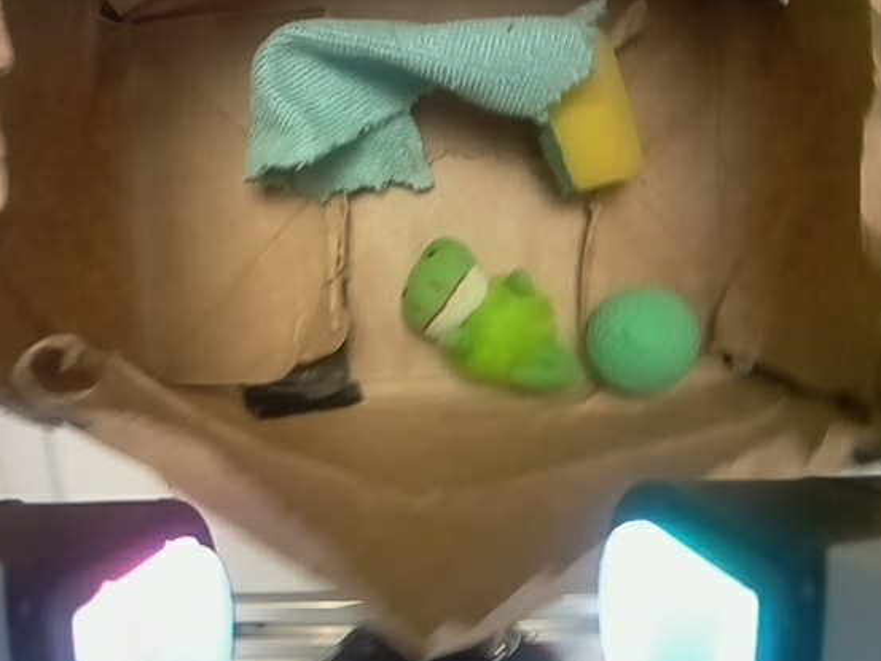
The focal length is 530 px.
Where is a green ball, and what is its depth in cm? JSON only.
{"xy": [644, 343], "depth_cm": 20.3}
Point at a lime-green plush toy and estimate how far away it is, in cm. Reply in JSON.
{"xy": [494, 316], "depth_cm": 21.1}
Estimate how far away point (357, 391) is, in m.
0.247
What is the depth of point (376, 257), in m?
0.242
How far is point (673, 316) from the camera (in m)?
0.204
